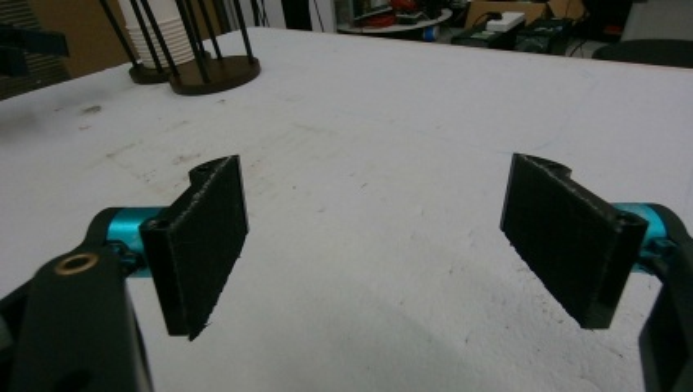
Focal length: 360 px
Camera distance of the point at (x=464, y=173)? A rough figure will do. 22 cm
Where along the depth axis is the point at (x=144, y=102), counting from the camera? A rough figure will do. 39 cm
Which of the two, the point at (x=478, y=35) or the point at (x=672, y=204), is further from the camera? the point at (x=478, y=35)
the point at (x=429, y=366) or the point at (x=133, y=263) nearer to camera the point at (x=133, y=263)
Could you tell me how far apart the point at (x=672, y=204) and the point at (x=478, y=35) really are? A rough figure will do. 122 cm
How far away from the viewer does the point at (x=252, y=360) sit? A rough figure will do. 14 cm
